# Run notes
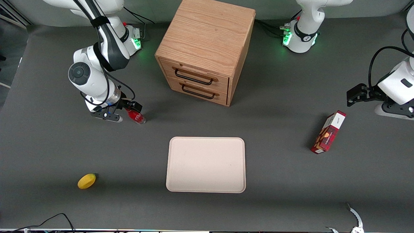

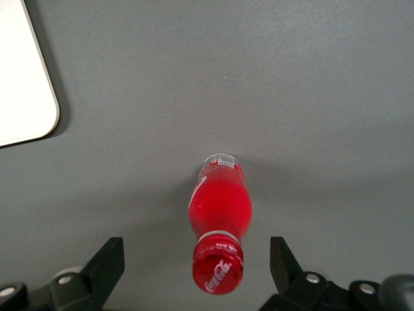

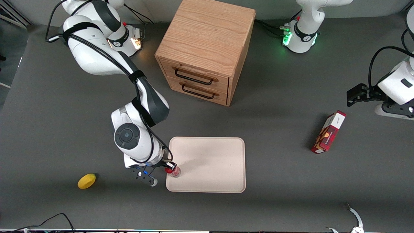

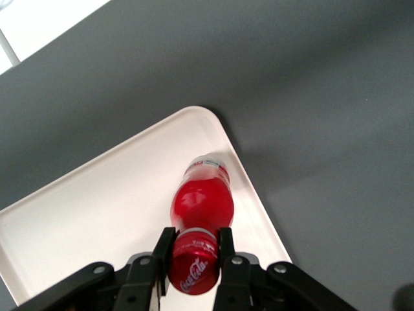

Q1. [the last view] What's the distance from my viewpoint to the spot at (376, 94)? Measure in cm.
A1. 28.1 cm.

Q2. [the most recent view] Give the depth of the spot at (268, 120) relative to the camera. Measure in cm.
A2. 29.4 cm.

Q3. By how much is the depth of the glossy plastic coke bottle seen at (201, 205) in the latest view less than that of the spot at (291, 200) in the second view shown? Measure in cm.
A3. 14.6 cm.

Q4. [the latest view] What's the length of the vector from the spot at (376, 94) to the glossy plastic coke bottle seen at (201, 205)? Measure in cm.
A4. 25.1 cm.

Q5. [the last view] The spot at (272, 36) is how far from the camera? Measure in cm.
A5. 28.5 cm.

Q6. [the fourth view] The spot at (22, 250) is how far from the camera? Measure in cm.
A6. 34.5 cm.

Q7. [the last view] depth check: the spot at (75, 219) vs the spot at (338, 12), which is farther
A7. The spot at (75, 219).

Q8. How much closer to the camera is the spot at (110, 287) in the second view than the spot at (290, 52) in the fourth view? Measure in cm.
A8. 16.0 cm.

